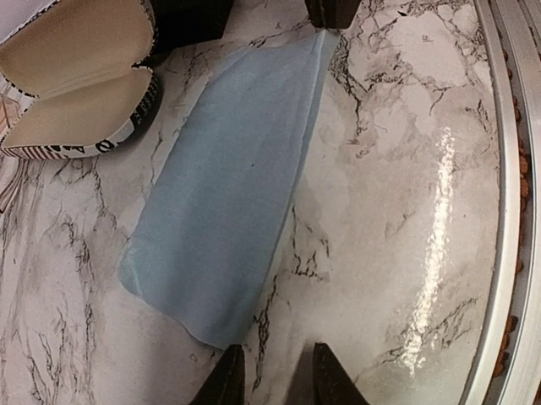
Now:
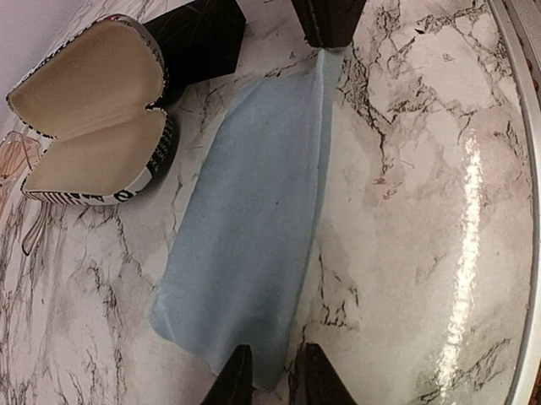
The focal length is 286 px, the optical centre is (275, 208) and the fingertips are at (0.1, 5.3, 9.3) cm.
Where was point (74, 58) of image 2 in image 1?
[66, 14]
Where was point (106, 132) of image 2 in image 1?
[89, 89]
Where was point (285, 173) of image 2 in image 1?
[264, 138]
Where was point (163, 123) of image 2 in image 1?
[149, 80]
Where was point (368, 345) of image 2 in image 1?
[337, 296]
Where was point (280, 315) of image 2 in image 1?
[254, 275]
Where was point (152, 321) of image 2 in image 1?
[121, 276]
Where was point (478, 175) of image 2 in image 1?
[448, 143]
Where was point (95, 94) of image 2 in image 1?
[82, 52]
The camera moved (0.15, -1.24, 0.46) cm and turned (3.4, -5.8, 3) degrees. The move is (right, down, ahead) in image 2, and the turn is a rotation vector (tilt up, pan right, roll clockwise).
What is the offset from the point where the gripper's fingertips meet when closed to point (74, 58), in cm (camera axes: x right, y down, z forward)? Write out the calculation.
Match in image 1: (66, 14)
Lens distortion: too large to triangulate
Depth ≈ 11.7 cm
Right of the camera ≈ -11.2 cm
Down from the camera ≈ -8.4 cm
Offset = (right, down, depth) − fingertips = (-11.2, -8.4, 11.7) − (0.1, 5.3, 9.3) = (-11.3, -13.7, 2.4) cm
Between the fingers? no
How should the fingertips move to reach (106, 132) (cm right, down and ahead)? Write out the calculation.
Match in image 1: (89, 89)
Lens distortion: too large to triangulate
Depth ≈ 16.1 cm
Right of the camera ≈ -11.2 cm
Down from the camera ≈ -5.0 cm
Offset = (right, down, depth) − fingertips = (-11.2, -5.0, 16.1) − (0.1, 5.3, 9.3) = (-11.3, -10.3, 6.8) cm
Between the fingers? no
